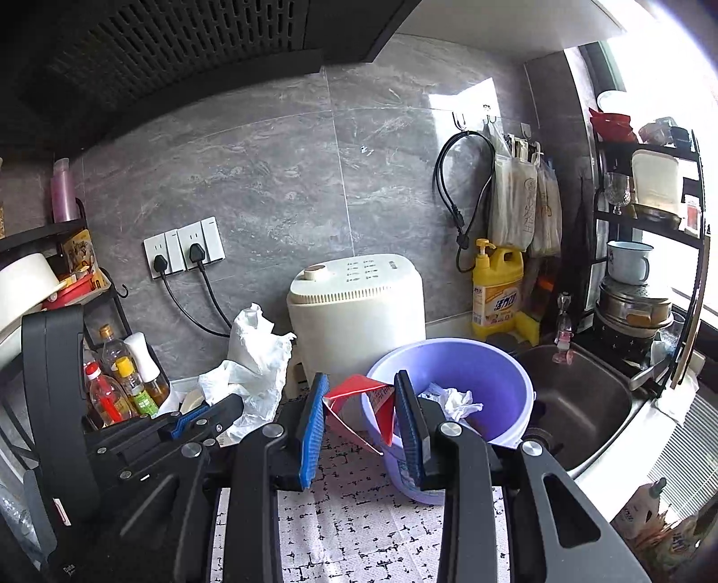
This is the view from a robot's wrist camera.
- Estimate how far the spot at pixel (514,311) lies from the spot at pixel (124,269) in the physical scene. Use inches. A rough figure will do. Leave out the unit.
= 36
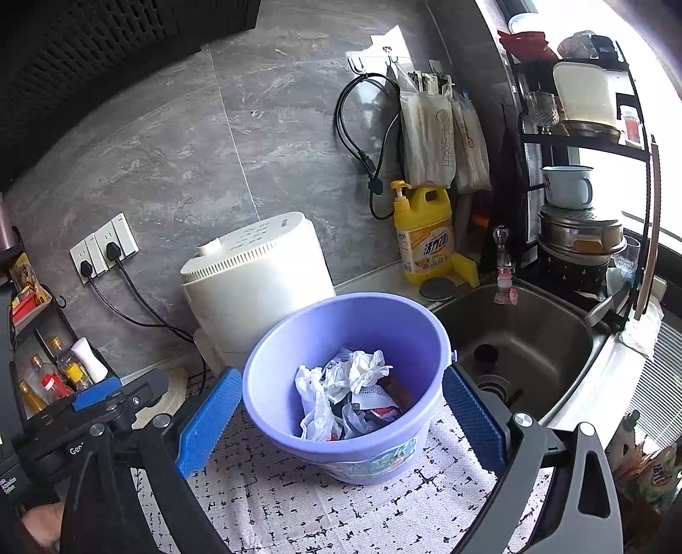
- Estimate how far the spot at pixel (382,118) lies from the spot at pixel (526,152) in the physical scene. Use inches. A rough figure will do. Leave out the unit.
= 13
